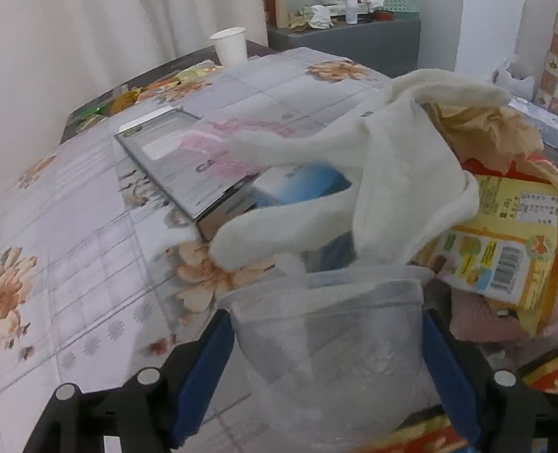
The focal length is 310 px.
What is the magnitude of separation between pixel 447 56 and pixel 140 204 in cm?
129.3

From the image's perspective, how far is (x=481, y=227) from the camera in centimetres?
13.6

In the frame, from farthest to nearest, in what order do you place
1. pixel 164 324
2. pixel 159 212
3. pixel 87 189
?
pixel 87 189 → pixel 159 212 → pixel 164 324

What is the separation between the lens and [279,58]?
18.01 inches

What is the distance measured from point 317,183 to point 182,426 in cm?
10.6

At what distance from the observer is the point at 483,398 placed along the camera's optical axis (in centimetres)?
5.8

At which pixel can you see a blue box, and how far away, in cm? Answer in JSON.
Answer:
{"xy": [302, 187], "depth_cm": 13.3}

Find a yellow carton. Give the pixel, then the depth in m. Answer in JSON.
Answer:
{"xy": [509, 242], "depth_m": 0.120}

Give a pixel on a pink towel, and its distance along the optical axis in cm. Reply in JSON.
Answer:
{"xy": [479, 313], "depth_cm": 12.5}

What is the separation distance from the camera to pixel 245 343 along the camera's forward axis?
10.5 centimetres

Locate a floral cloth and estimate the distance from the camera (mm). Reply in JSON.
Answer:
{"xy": [70, 252], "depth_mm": 239}

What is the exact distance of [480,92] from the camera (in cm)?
12.5

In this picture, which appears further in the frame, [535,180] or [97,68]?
[97,68]

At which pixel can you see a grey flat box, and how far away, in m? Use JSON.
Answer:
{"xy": [171, 161], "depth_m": 0.243}

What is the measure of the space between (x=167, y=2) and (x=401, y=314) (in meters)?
0.968

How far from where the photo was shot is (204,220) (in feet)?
0.663

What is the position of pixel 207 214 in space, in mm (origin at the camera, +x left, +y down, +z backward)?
(47, -8, -200)

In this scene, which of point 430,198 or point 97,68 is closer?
point 430,198

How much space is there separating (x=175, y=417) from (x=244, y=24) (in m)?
1.019

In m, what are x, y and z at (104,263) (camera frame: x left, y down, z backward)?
(0.141, 0.028, -0.221)

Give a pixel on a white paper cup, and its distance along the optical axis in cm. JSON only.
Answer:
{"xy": [229, 45], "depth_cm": 54.1}

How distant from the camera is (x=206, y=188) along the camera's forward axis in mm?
212

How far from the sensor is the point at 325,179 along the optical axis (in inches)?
5.22
